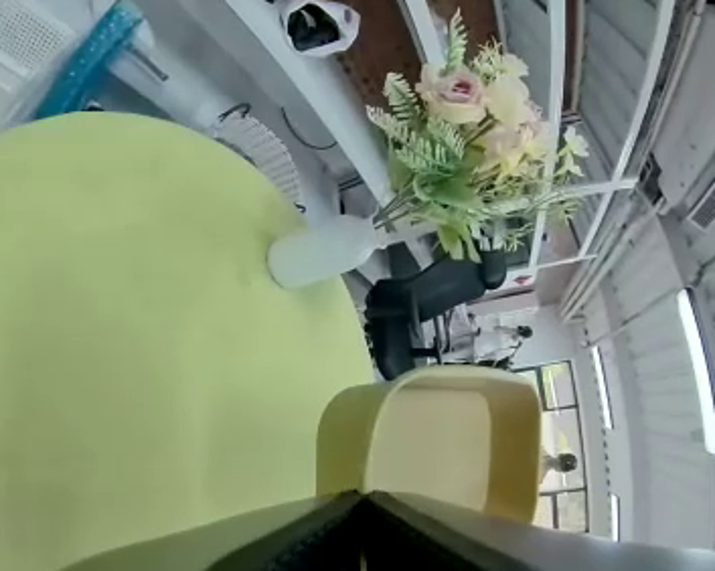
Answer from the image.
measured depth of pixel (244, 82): 1.48 m.
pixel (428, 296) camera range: 1.79 m.
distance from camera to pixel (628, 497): 2.75 m.
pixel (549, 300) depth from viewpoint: 5.28 m.
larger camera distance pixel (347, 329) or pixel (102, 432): Pixel (347, 329).
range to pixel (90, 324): 0.16 m.
